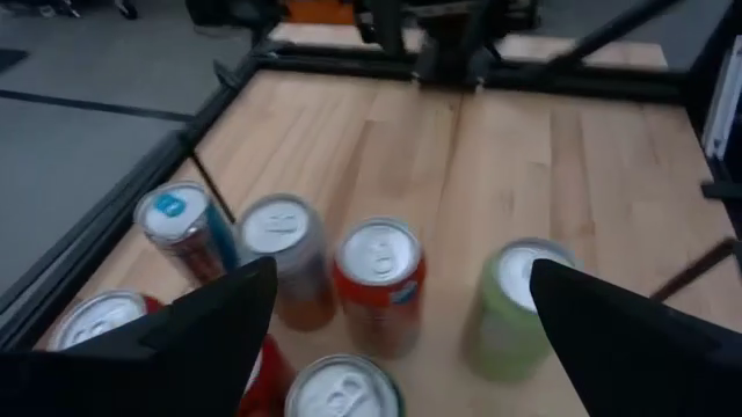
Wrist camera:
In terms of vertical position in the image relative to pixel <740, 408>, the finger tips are further up.
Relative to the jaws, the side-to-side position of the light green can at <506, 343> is 8.0 centimetres to the right.
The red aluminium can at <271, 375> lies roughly 15.9 centimetres from the fingertips.
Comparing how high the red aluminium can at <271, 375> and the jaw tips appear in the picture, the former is lower.
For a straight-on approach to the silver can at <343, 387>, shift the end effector 2.6 centimetres to the left and 9.7 centimetres down.
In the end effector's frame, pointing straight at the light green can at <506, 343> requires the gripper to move down.
